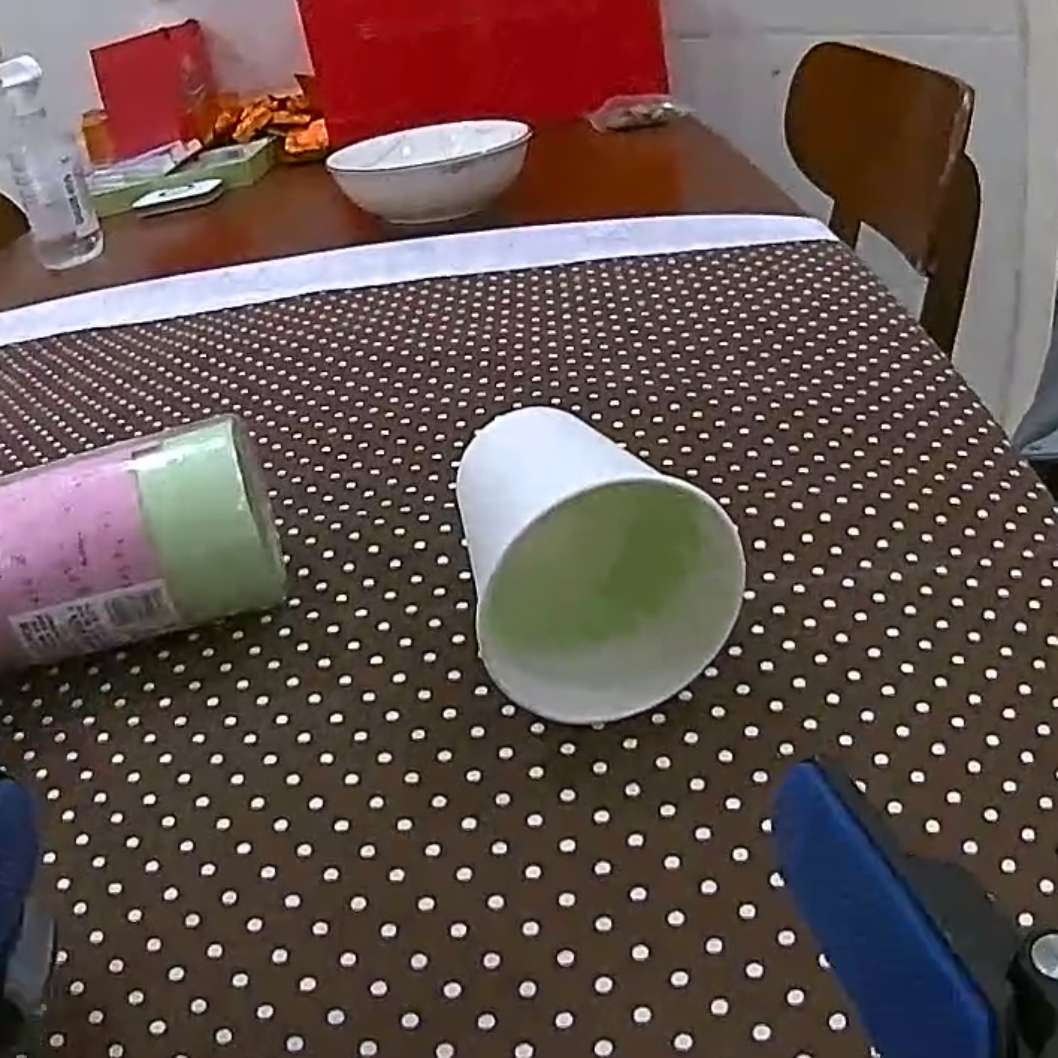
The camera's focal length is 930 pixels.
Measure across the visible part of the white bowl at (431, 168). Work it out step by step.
Actual size ≈ 14.4 cm
Edge pixels: (343, 192), (525, 156)
Apparent size = √((525 − 343)² + (192 − 156)²) = 186 px
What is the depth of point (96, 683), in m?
0.30
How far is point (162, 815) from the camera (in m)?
0.25
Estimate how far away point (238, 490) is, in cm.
28.4
